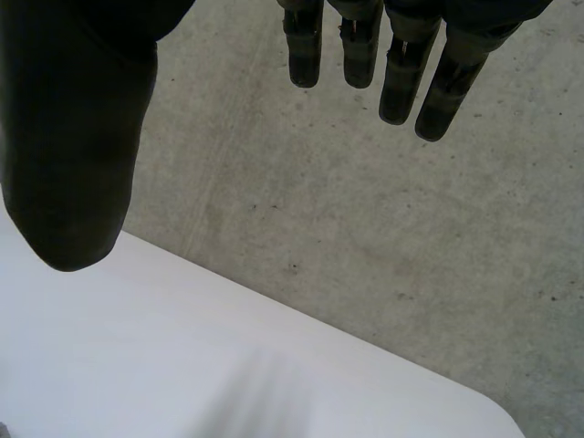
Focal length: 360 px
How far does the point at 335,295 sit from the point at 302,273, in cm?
Approx. 7.3 cm.
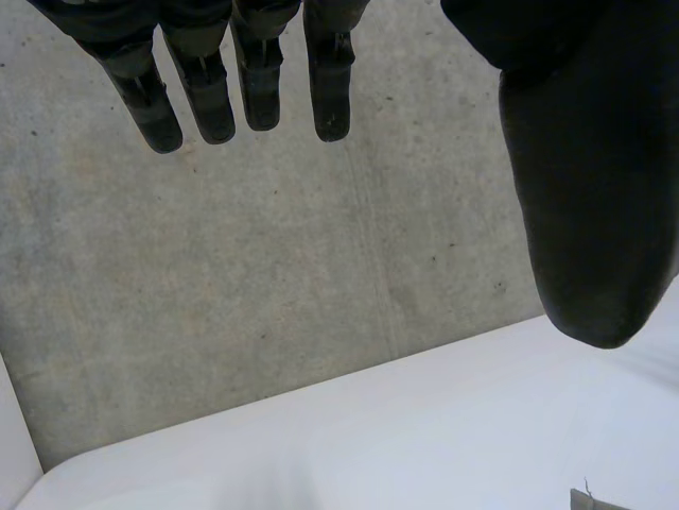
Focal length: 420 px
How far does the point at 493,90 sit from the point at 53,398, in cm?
Approx. 84.6 cm.
